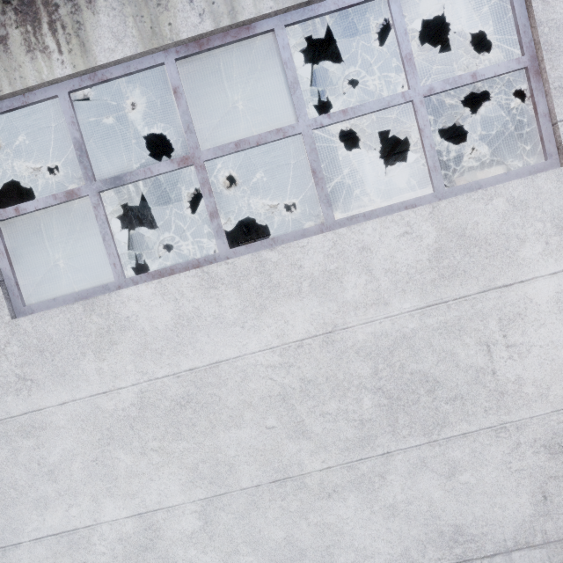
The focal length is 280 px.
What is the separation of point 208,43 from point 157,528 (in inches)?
193

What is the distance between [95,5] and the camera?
2.64 meters

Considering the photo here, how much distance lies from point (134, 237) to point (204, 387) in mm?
6706

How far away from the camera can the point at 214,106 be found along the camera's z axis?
5938mm

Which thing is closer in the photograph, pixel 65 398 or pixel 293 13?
pixel 293 13

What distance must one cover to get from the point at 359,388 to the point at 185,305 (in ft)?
6.30

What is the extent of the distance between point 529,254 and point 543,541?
2.92 meters

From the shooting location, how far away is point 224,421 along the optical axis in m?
2.86

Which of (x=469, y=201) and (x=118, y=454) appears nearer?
(x=469, y=201)

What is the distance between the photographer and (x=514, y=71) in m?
2.69

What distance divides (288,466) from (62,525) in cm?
246

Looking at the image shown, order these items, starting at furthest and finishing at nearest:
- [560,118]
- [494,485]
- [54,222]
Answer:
[54,222], [494,485], [560,118]

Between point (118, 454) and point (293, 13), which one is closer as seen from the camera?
point (293, 13)

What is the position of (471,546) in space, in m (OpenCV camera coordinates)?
(1.94, 2.71, 2.88)

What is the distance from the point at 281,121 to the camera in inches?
305

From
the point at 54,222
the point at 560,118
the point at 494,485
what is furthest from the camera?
the point at 54,222

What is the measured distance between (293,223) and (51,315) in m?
16.8

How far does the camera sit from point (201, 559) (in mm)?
2949

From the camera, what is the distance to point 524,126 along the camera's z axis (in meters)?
12.7

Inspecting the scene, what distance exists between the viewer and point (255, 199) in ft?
48.1

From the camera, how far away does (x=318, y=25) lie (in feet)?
14.4

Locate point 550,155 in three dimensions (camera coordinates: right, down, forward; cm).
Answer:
(257, -121, 270)

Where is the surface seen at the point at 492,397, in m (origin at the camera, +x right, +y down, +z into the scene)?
(2.08, 1.14, 2.79)
